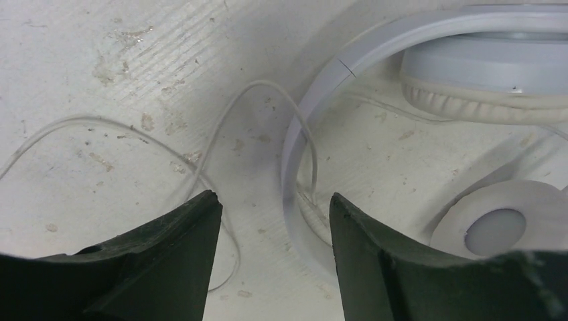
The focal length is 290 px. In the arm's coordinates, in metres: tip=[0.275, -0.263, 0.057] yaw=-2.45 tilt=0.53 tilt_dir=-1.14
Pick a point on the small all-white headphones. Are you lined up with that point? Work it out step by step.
Small all-white headphones: pixel (483, 73)
Going straight down, the gripper lands at: (264, 163)
Error right in the picture ≈ 0.083 m
Error up in the picture ≈ 0.062 m
Picture right, in the arm's axes = (cos(yaw), sin(yaw)) = (cos(-2.45), sin(-2.45)) = (-0.770, -0.638)
Picture up, in the arm's axes = (-sin(yaw), cos(yaw)) = (0.638, -0.770)
Move = error right * picture right + error up * picture up = 0.083 * (-0.770, -0.638) + 0.062 * (0.638, -0.770) = (-0.024, -0.101) m
Goal = tip + move = (0.275, -0.263) + (-0.024, -0.101) = (0.251, -0.364) m
Length of the move = sqrt((-0.024)^2 + (-0.101)^2) = 0.104 m
Lined up (within 0.02 m)? 0.104 >= 0.02, so no
